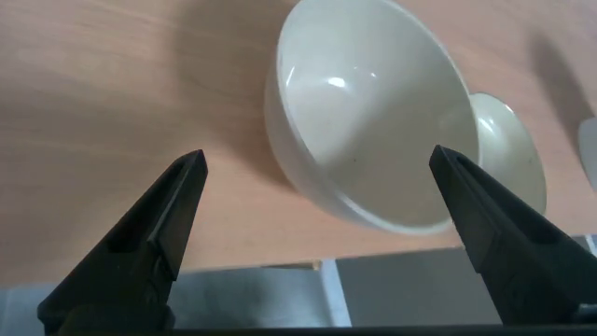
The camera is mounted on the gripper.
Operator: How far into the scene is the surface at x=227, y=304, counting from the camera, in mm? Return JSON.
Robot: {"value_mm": 869}
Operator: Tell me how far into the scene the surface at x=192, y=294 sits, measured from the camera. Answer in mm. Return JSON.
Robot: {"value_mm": 836}
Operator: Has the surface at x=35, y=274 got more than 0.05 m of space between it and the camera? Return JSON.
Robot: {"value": true}
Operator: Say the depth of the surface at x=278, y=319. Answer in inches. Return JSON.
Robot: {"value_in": 36.4}
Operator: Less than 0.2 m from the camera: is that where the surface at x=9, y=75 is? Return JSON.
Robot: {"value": true}
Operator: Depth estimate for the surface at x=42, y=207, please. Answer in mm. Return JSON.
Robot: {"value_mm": 120}
